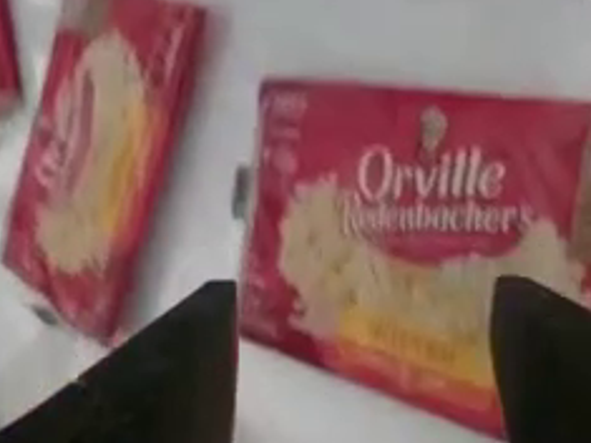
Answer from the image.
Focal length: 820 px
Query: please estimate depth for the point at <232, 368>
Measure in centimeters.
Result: Roughly 9.5cm.
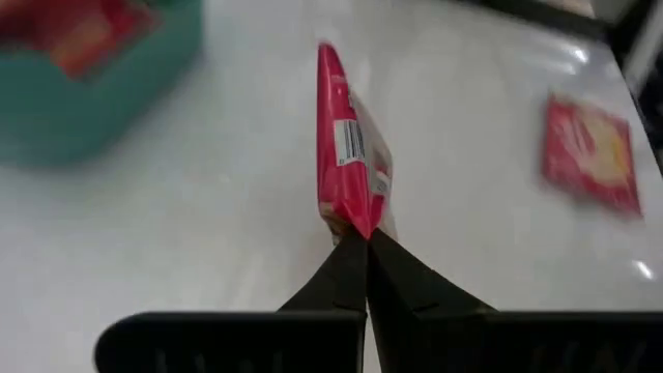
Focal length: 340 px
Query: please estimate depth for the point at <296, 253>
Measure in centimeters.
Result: Roughly 25.4cm.
